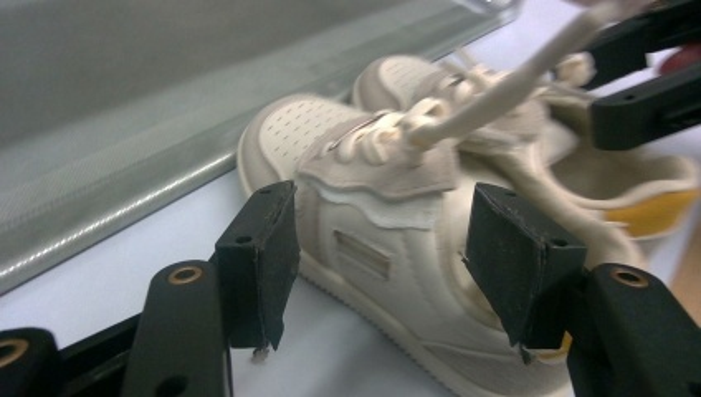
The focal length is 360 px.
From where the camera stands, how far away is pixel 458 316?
90 millimetres

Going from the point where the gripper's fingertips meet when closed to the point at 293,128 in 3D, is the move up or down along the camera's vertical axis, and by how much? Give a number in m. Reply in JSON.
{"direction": "up", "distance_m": 0.038}

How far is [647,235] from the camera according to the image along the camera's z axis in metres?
0.120

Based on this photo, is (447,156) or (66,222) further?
(66,222)

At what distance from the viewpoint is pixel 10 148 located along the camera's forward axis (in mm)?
171

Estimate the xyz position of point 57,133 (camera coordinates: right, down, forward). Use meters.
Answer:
(-0.148, -0.033, 0.180)

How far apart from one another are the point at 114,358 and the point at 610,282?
0.089 metres

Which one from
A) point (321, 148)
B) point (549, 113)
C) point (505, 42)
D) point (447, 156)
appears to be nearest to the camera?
point (447, 156)

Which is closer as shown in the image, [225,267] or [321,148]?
[225,267]

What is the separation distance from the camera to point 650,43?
0.161 meters

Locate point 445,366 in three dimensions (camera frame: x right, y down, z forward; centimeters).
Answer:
(3.2, 5.6, 11.9)

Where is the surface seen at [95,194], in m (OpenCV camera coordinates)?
(-0.115, -0.002, 0.160)

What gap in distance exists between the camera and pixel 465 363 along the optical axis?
0.369ft

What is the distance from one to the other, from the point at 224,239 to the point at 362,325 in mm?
85

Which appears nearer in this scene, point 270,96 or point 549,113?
point 549,113

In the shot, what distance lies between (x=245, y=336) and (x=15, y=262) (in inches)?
4.91

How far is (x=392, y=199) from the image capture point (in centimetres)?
10.7

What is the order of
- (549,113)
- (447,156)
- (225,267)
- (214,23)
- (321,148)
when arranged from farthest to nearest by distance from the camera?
(214,23), (549,113), (321,148), (447,156), (225,267)

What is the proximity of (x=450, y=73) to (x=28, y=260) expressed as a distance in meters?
0.184

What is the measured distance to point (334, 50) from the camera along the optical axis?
25.8cm

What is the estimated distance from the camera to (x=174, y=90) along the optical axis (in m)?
0.210

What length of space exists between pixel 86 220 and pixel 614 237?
188 millimetres

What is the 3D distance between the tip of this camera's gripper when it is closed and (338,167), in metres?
0.024

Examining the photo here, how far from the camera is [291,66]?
239mm

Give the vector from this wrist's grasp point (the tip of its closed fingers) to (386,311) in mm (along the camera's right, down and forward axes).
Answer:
(3, 31, 10)

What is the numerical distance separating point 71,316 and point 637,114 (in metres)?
0.218

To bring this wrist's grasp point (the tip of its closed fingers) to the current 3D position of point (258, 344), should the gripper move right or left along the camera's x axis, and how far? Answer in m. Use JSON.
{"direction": "left", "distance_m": 0.029}
